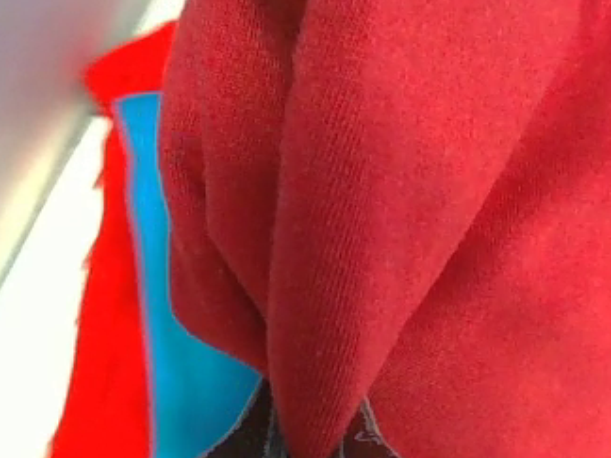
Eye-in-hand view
**Is the point at (353, 332) less than 2 inches away from where the picture was taken? (yes/no)**
No

**What distance is the point at (82, 242) from the camera at?**
13.0 inches

**Of the point at (502, 392) and the point at (434, 106), is the latter farther from the camera? (yes/no)**
No

**The point at (297, 317) — depth?**
4.4 inches

**Where along the depth axis is the point at (508, 68), counting from the camera?**
5.4 inches

